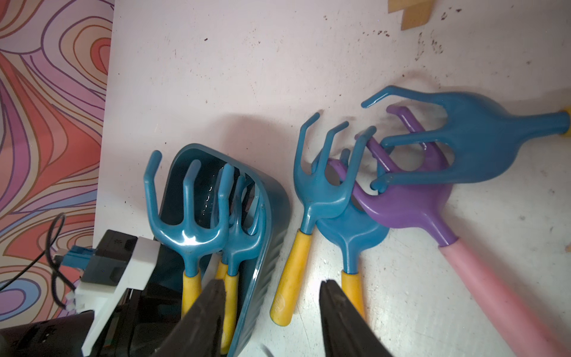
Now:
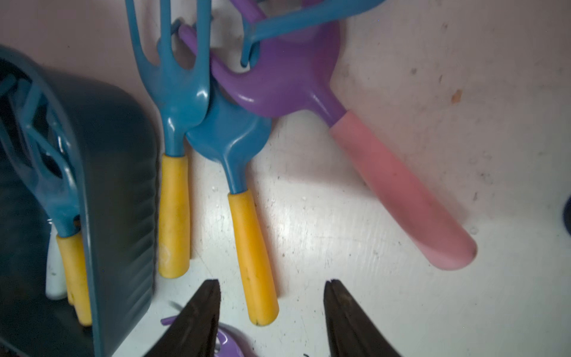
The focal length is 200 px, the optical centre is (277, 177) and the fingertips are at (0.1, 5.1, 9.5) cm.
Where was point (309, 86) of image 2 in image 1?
[427, 214]
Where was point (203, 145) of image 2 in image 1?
[331, 231]
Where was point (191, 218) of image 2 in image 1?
[302, 280]
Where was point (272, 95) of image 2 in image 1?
[395, 213]
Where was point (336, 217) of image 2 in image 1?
[439, 319]
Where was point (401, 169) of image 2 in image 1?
[512, 298]
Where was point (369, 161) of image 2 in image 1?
[478, 282]
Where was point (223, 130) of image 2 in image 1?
[349, 226]
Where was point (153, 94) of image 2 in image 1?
[299, 191]
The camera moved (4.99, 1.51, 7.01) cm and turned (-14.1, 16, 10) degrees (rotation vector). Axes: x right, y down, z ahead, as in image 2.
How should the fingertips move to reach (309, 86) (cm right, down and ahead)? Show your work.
Match in image 1: (427, 214)
Lens distortion: small, but non-square pixels can throw off triangulation
Depth ≈ 10.3 cm
Right of the camera ≈ 1.7 cm
Down from the camera ≈ -4.4 cm
Offset = (right, down, depth) − fingertips = (1.7, -4.4, 10.3) − (0.1, 5.1, 9.5) = (1.6, -9.5, 0.8) cm
Between the fingers? no
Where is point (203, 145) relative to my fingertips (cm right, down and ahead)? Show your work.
Match in image 1: (331, 231)
Lens distortion: small
Corrected for the turn = (331, 231) rotated by (14.1, -16, -10) degrees = (277, 175)
Disparity in x = 277 − 203 = 74 px
Pixels from centre = 277 − 277 = 0 px
Depth = (focal length × move right − pixels from centre × move ahead) ÷ disparity = (200 × 4.99 − 0 × 7.01) ÷ 74 = (998 − 0) ÷ 74 = 998 ÷ 74 = 13.5 cm
Right of the camera ≈ -4.9 cm
Down from the camera ≈ -2.0 cm
Offset = (right, down, depth) − fingertips = (-4.9, -2.0, 13.5) − (0.1, 5.1, 9.5) = (-5.0, -7.1, 4.0) cm
Between the fingers? no
